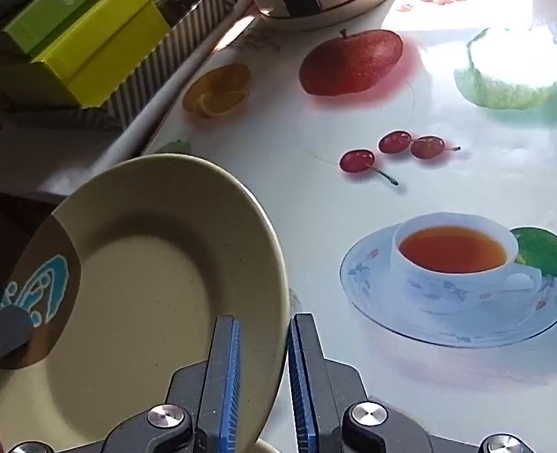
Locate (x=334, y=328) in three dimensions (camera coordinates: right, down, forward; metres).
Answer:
(0.026, 0.047, 0.203)

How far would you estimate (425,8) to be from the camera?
31.7 cm

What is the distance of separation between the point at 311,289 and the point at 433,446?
149 mm

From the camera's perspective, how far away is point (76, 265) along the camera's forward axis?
0.180 metres

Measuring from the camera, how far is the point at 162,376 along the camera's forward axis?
14.1 cm

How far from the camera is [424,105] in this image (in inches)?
10.19

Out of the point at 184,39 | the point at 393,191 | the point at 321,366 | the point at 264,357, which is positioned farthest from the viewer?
the point at 184,39

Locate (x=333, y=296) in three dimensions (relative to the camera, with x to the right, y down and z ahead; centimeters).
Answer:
(2.7, 3.4, 21.3)

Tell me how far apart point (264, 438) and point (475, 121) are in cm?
20.2

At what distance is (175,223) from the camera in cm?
16.3

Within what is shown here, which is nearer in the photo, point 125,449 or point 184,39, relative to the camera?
point 125,449

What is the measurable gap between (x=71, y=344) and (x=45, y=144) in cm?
42.0

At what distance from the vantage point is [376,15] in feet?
1.122

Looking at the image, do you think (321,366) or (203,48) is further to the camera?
(203,48)

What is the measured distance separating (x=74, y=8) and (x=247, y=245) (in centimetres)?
40.0

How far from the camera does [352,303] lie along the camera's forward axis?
0.677 ft

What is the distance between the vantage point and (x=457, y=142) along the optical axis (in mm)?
232

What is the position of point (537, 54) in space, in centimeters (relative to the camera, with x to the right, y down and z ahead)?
(17.2, -11.1, 24.1)

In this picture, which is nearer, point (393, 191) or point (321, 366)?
point (321, 366)

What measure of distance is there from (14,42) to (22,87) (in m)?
0.115

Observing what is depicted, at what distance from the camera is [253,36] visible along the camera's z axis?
1.327ft

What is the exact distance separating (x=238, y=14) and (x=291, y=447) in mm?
483

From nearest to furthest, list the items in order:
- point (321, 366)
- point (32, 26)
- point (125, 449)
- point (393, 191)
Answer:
point (125, 449) < point (321, 366) < point (393, 191) < point (32, 26)
